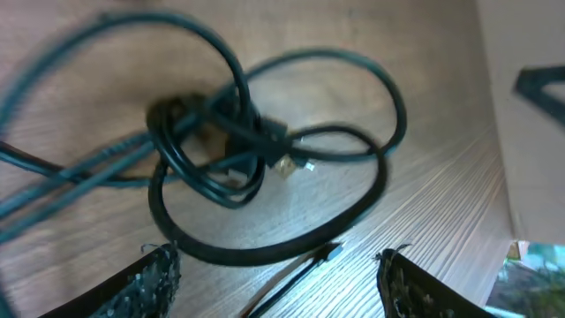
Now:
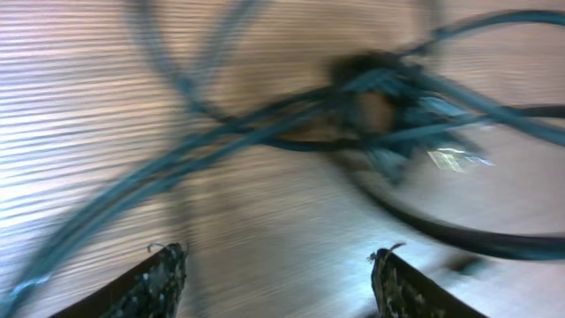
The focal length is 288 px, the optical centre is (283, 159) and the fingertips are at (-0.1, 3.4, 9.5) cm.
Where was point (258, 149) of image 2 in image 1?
[99, 190]
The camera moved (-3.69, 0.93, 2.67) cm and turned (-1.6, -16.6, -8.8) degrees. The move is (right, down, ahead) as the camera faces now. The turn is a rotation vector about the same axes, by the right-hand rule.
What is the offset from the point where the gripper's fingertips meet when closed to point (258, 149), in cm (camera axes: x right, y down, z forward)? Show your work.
Match in image 1: (99, 190)
Lens distortion: small
Corrected for the turn = (99, 190) rotated by (1.6, 16.6, 8.8) degrees = (199, 160)
Disparity in x = 199 - 258 = -59 px
Pixels from centre = 199 - 283 = -84 px
Depth = (focal length * move right - pixels from centre * move ahead) / disparity = (288 * (-3.69) - (-84) * 2.67) / (-59) = (-1062.72 - (-224.28)) / (-59) = -838.44 / (-59) = 14.2 cm
Right of the camera = (x - centre x) * depth / focal length = (258 - 283) * 14.2 / 288 = -1.2 cm
Down from the camera = (y - centre y) * depth / focal length = (149 - 159) * 14.2 / 288 = -0.5 cm
Offset = (right, down, depth) - fingertips = (-1.2, -0.5, 14.2) - (-0.1, 3.4, 9.5) = (-1.1, -3.9, 4.7) cm
Would closing now pinch that exact spot? no
